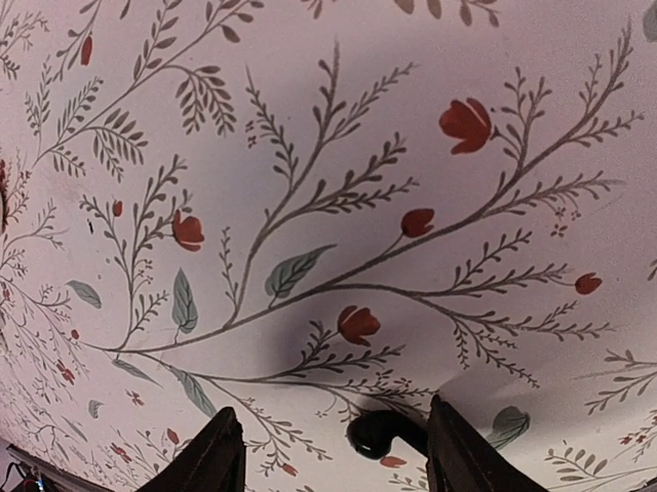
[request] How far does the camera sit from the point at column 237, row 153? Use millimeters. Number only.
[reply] 87
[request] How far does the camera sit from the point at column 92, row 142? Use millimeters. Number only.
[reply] 101
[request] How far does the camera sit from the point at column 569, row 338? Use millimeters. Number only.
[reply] 75
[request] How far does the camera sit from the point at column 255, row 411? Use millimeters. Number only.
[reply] 114
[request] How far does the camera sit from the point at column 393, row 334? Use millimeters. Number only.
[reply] 89
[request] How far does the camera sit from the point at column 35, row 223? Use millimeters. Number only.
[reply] 126
